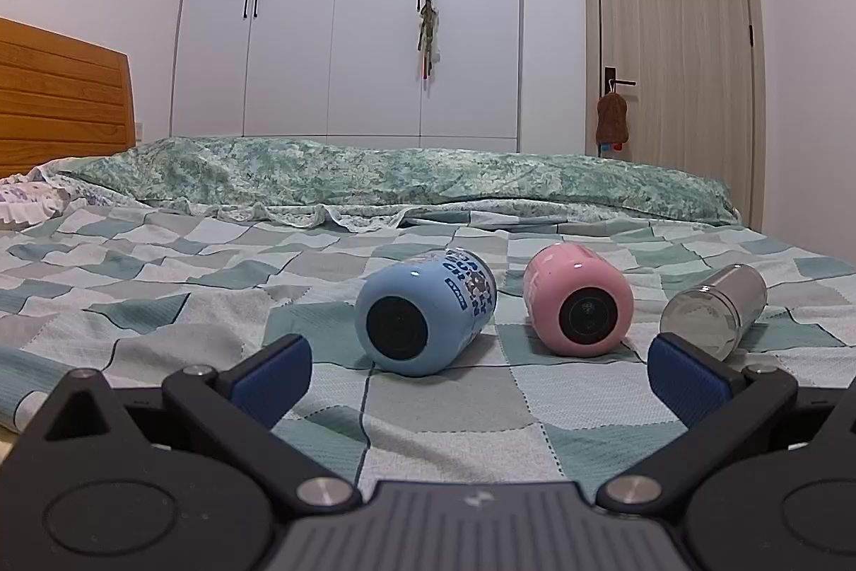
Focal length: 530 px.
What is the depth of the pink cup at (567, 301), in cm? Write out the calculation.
True span: about 8.0 cm
Edge pixels: (529, 314), (628, 283)
Span in the image = sqrt((628 - 529)^2 + (314 - 283)^2) = 104 px
Distance = focal length * true span / span in the image = 530 * 8.0 / 104 = 40.8 cm
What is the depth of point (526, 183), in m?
1.156
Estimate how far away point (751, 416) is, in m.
0.076
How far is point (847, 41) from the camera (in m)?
1.678
